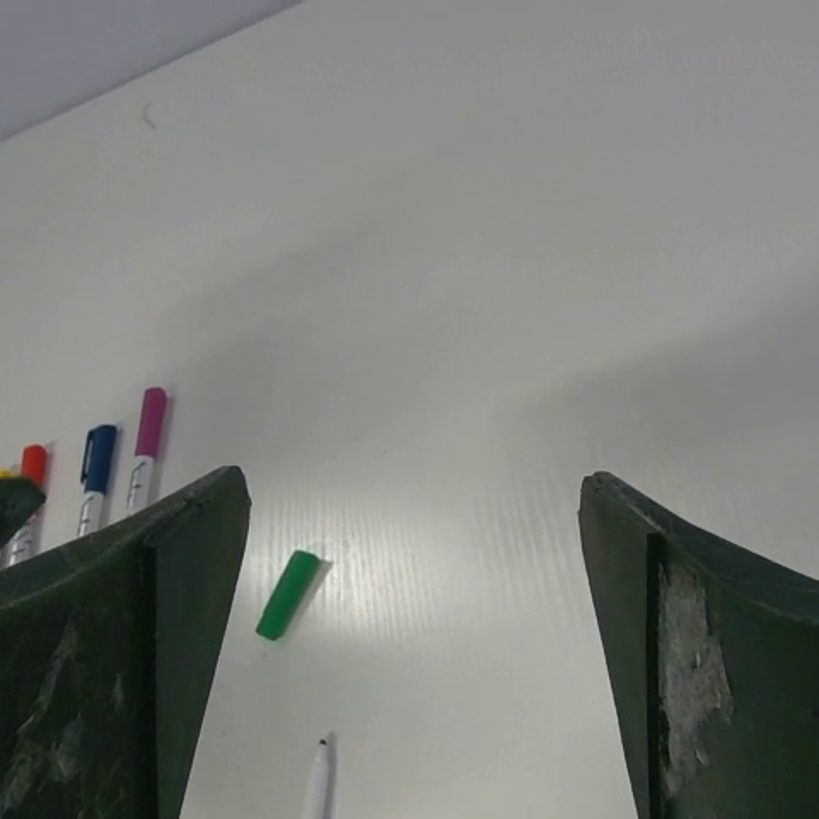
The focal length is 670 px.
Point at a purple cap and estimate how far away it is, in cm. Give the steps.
Location: (147, 444)
Edges: (146, 454), (157, 387)
Size in the image = √((157 - 146)² + (454 - 387)²) = 68 px
Physical size ≈ 4.0 cm
Depth = focal length · physical size / size in the image = 670 · 4.0 / 68 = 39.4 cm
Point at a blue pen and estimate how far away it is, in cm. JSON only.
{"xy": [98, 456], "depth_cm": 37.8}
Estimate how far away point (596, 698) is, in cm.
25.0
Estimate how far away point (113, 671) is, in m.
0.089
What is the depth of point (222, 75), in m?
0.509
